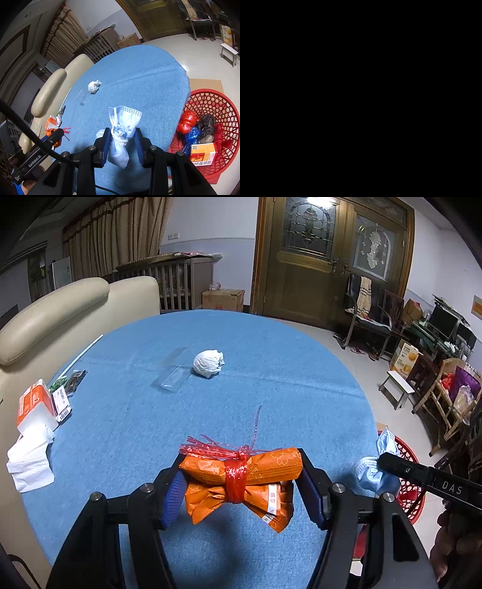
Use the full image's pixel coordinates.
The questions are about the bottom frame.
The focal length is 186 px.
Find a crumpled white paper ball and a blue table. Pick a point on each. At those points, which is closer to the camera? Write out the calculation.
Crumpled white paper ball: pixel (208, 363), depth ≈ 33.9 cm
Blue table: pixel (241, 366), depth ≈ 39.2 cm
Depths: 33.9 < 39.2
Closer to the camera: crumpled white paper ball
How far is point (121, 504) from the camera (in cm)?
6.3
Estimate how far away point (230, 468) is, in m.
0.092
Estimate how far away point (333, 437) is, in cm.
26.8
